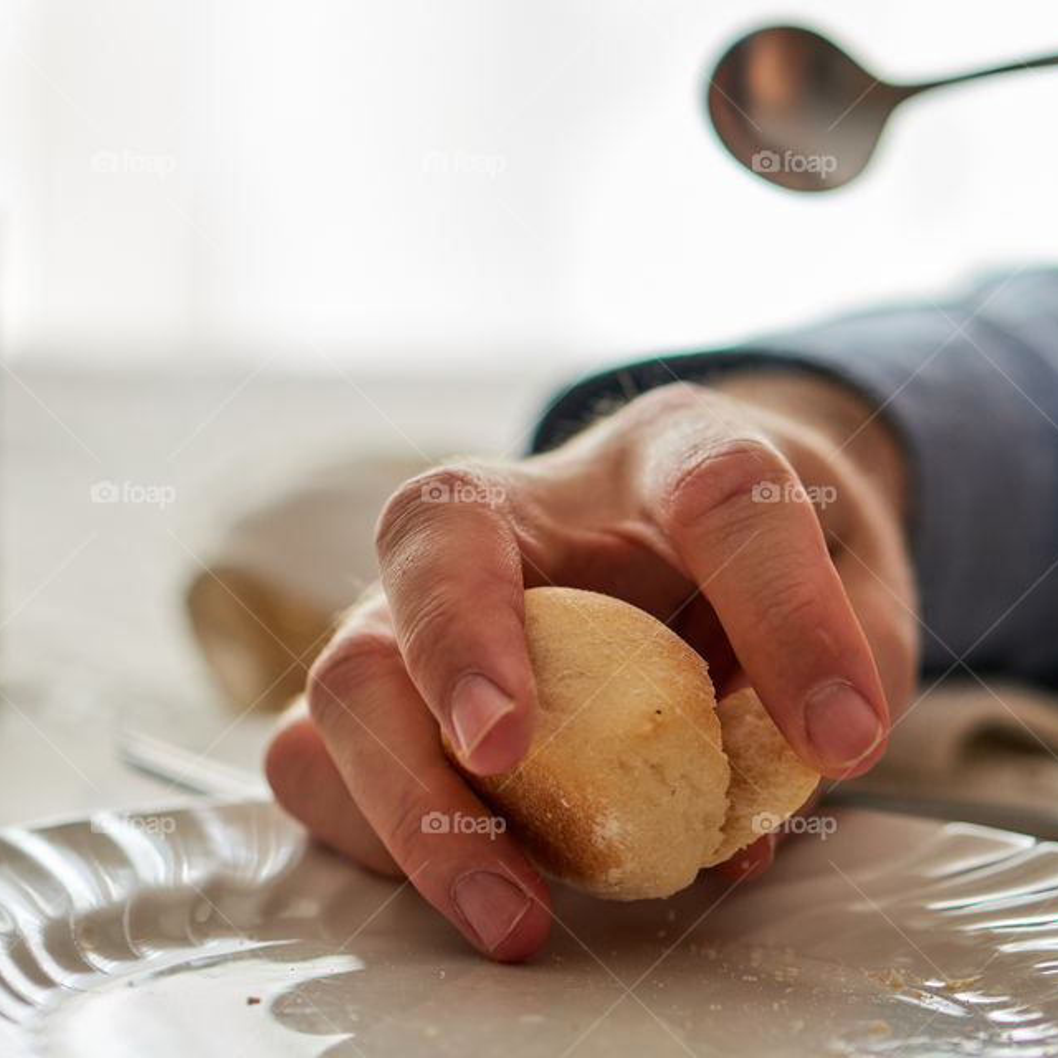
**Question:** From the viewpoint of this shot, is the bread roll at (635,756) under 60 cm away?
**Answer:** yes

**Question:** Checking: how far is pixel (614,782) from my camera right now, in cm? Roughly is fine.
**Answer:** The camera is 31 cm from pixel (614,782).

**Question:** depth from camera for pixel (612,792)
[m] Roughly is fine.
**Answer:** 0.31 m.

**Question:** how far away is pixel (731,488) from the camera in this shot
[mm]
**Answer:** It's about 328 mm away.

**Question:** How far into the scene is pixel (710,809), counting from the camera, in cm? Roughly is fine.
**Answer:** It's 32 cm away.

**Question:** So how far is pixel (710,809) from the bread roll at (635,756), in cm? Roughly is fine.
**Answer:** I get 2 cm.

